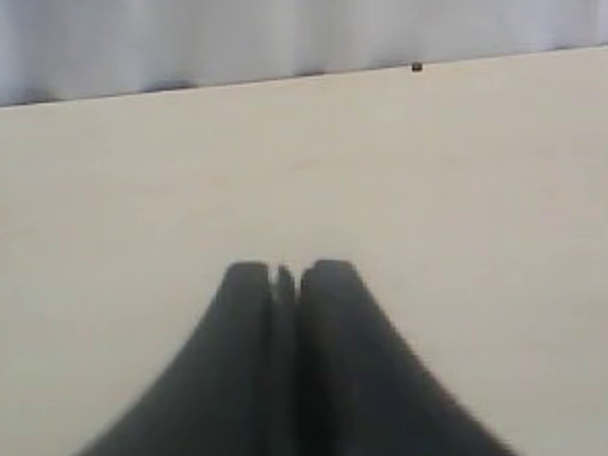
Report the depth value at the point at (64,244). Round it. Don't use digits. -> fifty-four centimetres
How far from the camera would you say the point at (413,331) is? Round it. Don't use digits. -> forty-five centimetres
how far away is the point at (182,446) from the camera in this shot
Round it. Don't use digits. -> eight centimetres
